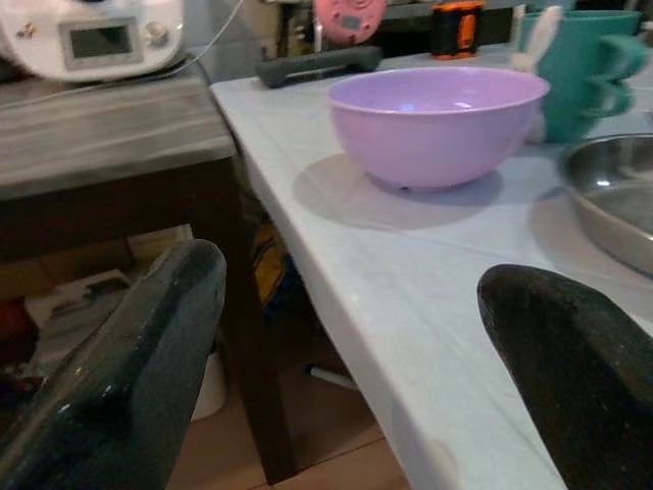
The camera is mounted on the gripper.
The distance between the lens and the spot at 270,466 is 0.80 m.
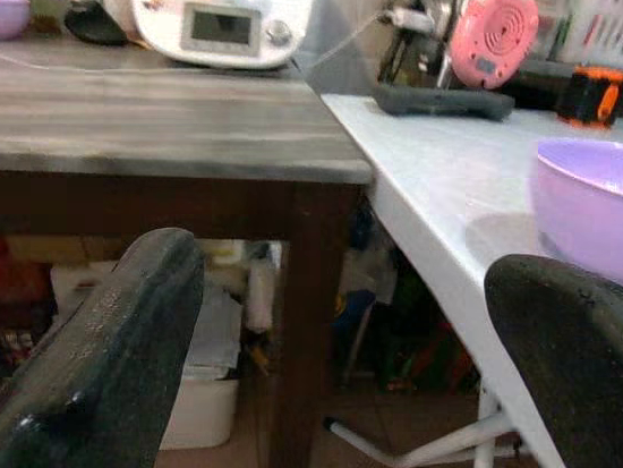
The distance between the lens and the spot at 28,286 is 0.98 m.
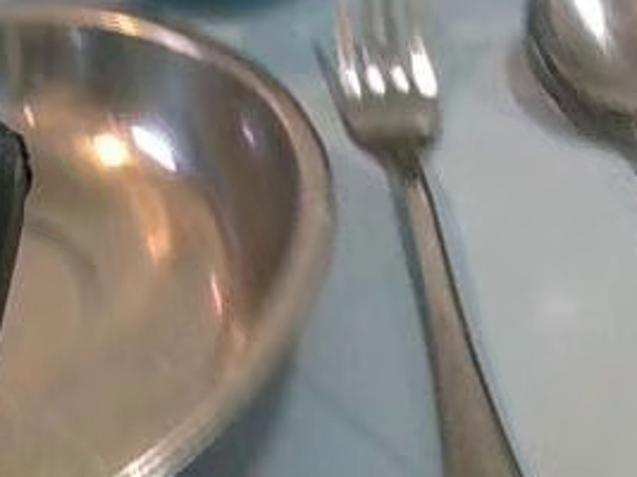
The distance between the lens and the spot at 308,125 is 0.18 m.
